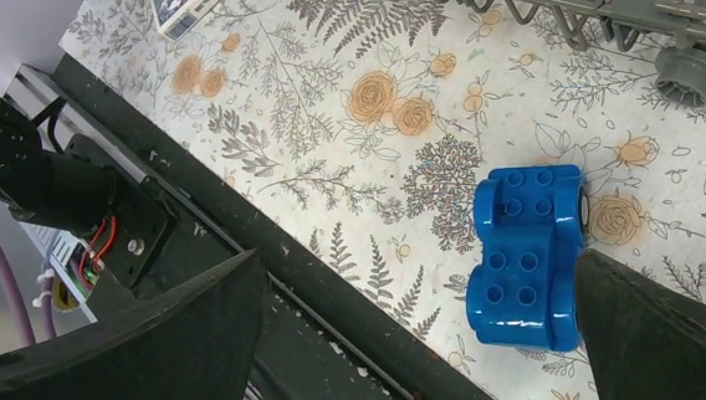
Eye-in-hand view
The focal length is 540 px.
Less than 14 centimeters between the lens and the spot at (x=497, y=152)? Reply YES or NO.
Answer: NO
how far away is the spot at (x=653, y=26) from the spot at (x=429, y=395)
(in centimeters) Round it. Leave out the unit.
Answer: 22
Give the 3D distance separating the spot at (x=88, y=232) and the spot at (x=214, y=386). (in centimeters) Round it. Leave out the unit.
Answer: 43
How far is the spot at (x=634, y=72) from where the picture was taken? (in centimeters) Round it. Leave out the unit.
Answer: 28
